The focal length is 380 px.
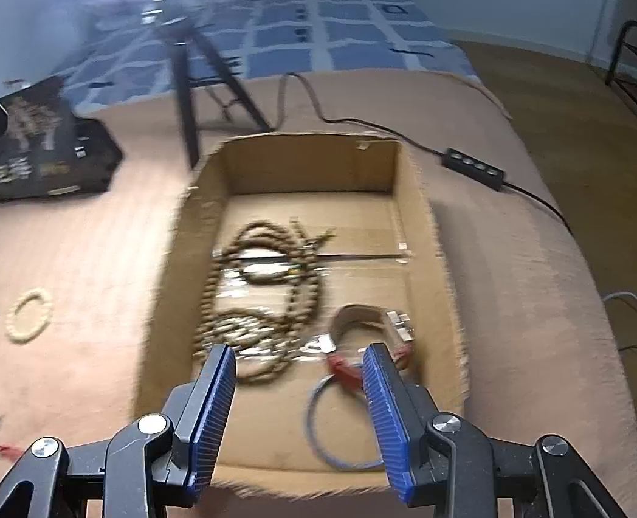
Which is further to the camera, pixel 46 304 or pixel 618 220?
pixel 618 220

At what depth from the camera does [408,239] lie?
0.960ft

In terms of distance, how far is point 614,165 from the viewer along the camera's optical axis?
0.89 m

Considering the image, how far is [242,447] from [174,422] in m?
0.17

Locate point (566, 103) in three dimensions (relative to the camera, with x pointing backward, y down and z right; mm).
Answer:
(-1102, -583, 952)

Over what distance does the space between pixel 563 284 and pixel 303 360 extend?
23.7 cm

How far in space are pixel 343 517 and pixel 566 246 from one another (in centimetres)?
30.7

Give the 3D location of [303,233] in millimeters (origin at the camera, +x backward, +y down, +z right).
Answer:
(-297, -20, -12)

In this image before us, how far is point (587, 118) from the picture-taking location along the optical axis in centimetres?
104.7

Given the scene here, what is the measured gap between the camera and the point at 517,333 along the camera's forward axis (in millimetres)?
259

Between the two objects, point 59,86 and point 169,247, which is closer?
point 169,247

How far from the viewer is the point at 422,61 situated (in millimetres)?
555

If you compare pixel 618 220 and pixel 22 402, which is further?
pixel 618 220

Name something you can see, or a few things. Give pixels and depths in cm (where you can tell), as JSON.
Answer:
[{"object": "open cardboard box", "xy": [420, 218], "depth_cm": 26.4}, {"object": "cream bead bracelet", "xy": [31, 318]}, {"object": "red bracelet", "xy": [347, 370]}, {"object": "black tripod", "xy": [185, 92], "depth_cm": 31.7}, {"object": "dark printed box", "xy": [46, 145], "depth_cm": 32.9}, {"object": "switch", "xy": [475, 166], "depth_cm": 35.3}]

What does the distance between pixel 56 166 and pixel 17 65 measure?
2.152 ft

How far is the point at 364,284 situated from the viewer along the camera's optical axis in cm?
28.5

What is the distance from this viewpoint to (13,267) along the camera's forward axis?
0.32m

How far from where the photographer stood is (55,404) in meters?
0.23
